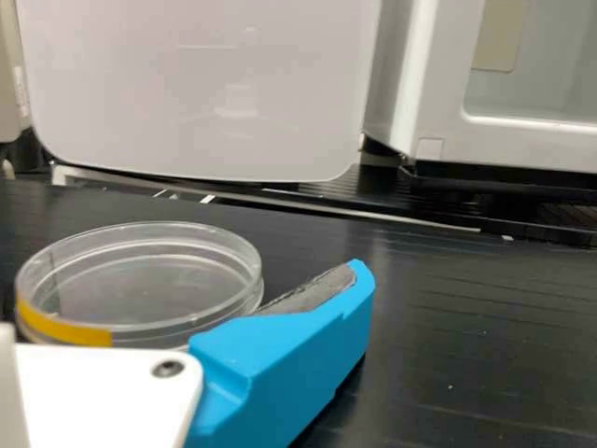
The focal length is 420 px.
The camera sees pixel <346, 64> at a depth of 34.2cm.
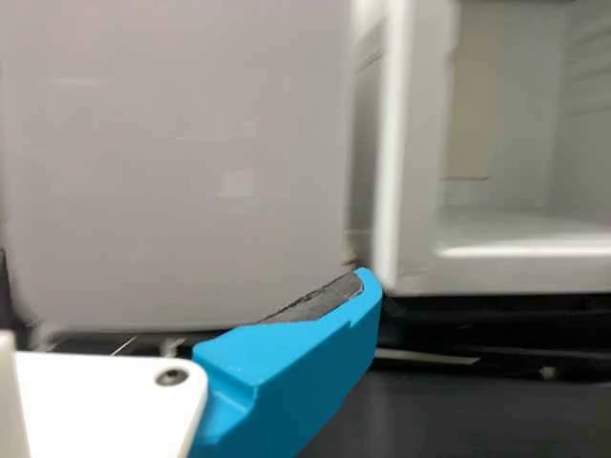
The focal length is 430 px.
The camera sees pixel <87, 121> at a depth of 35.8cm.
